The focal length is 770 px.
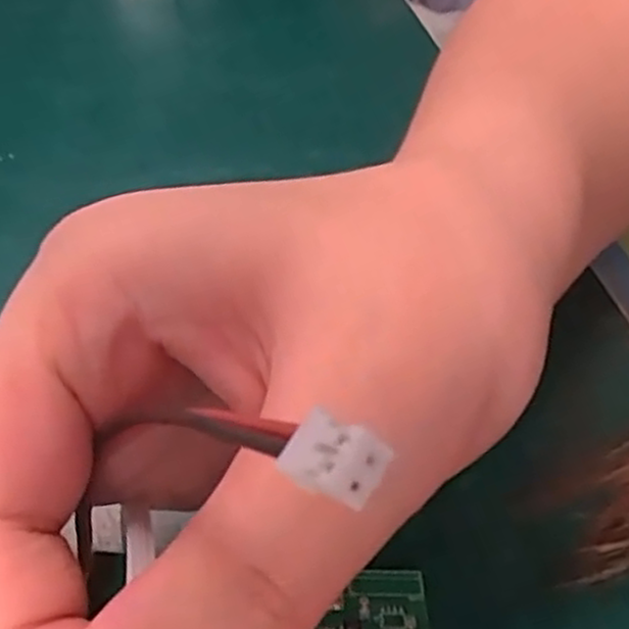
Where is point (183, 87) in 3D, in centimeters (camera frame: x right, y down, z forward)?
(-6.1, -10.5, 34.9)

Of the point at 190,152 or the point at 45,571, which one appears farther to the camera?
the point at 190,152

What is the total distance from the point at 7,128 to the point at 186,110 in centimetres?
7.6

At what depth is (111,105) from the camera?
0.34m

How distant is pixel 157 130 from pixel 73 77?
0.07 m

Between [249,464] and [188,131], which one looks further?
[188,131]

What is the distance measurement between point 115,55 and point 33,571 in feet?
1.06

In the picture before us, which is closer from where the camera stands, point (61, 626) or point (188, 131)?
point (61, 626)

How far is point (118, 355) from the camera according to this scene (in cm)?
10.0

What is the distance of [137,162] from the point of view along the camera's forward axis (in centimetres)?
30.0

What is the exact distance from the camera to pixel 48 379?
3.87 inches

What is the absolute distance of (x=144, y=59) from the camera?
0.37 metres

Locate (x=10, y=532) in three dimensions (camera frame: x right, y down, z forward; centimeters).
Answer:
(-3.9, 2.8, 9.7)

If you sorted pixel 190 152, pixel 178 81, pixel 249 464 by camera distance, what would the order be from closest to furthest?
pixel 249 464 < pixel 190 152 < pixel 178 81

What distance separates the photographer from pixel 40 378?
0.10 m

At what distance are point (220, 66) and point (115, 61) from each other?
5.1cm

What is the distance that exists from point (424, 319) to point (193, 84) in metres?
0.29

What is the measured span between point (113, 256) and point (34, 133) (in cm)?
23.9

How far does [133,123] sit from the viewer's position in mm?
323

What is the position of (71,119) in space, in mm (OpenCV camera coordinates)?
(-104, -84, 322)

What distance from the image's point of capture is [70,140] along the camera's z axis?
310mm

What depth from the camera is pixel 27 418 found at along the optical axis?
0.10 meters

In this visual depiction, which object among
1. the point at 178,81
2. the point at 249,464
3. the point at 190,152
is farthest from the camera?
the point at 178,81
